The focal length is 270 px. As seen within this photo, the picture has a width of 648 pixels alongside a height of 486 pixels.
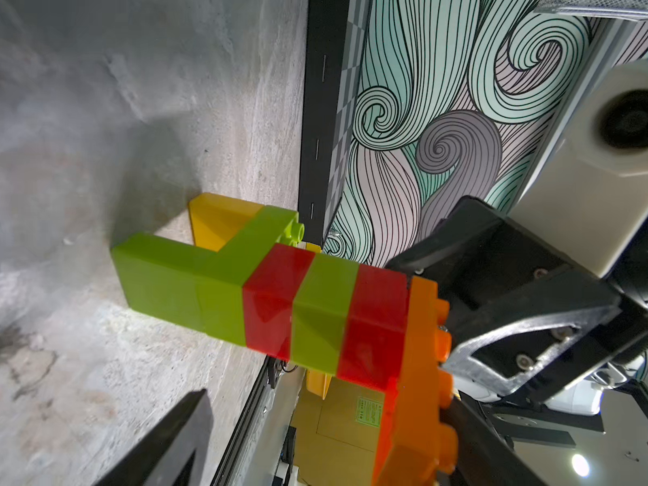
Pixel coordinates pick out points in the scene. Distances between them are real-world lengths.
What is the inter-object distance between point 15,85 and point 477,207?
7.84 inches

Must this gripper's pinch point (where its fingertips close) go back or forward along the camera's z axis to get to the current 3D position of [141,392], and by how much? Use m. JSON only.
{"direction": "forward", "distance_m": 0.042}

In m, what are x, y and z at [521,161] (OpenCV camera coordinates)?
(0.396, -0.153, 0.563)

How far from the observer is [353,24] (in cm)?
30.1

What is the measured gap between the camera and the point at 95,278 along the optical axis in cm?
10.0

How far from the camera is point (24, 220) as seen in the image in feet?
0.247

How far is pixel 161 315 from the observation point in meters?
0.112

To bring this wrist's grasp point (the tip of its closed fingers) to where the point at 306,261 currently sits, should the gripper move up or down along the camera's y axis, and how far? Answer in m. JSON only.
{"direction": "up", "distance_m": 0.045}

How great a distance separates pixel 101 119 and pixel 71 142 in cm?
1.3

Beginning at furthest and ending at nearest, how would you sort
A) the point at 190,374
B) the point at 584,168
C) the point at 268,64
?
1. the point at 268,64
2. the point at 190,374
3. the point at 584,168

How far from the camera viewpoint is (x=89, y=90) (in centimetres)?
8.6

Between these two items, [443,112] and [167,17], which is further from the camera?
[443,112]

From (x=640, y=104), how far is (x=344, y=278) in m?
0.137

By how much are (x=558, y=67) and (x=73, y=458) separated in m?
0.716

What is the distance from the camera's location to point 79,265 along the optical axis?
0.093 meters

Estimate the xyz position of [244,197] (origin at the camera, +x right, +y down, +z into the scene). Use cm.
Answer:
(-6.1, -3.2, 20.7)

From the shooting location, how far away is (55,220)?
83 mm

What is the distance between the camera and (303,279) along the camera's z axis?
10.0 cm

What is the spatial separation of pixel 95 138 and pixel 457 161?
0.623 metres

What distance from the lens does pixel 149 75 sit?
106 millimetres

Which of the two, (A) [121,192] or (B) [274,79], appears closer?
(A) [121,192]

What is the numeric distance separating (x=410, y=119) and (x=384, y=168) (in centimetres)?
10.6

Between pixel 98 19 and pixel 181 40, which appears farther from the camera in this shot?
pixel 181 40

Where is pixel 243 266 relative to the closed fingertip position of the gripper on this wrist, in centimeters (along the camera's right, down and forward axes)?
(-2.8, -4.4, 0.7)

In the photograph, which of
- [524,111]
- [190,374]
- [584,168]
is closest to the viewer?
[584,168]

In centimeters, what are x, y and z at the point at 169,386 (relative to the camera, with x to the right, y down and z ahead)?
(-9.2, 8.0, 15.8)

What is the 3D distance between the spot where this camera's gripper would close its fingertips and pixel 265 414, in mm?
383
